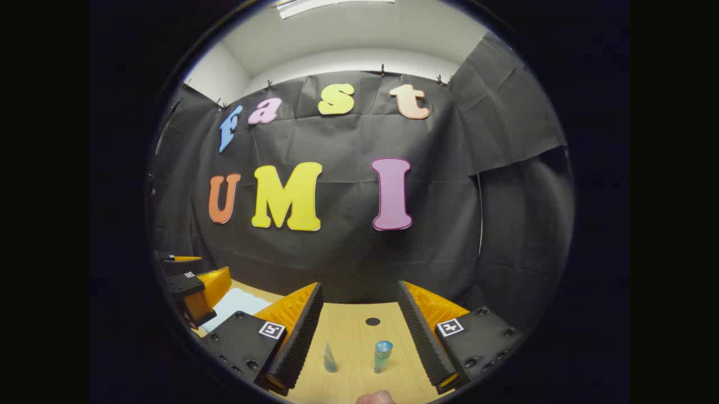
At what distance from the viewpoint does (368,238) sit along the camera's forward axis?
0.809m

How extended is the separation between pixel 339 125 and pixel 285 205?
52.2 centimetres

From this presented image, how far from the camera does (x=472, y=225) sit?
76.6cm

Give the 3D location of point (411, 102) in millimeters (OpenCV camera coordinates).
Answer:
(295, -708, 769)

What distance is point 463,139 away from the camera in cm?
76.7

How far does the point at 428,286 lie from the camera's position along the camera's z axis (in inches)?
31.40

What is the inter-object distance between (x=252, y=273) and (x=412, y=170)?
3.397 feet

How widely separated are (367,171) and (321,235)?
1.272ft

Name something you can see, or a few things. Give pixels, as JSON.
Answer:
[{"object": "thin clear tube", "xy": [330, 358]}, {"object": "worktop", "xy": [354, 328]}, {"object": "small blue bottle", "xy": [382, 356]}]

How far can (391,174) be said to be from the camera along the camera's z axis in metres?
0.780

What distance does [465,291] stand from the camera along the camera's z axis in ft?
2.585

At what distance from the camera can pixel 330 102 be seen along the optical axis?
2.674ft

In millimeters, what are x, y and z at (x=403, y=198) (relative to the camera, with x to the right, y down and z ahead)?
(206, -101, 779)

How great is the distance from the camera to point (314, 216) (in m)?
0.823

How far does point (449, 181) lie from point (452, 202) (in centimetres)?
11.5
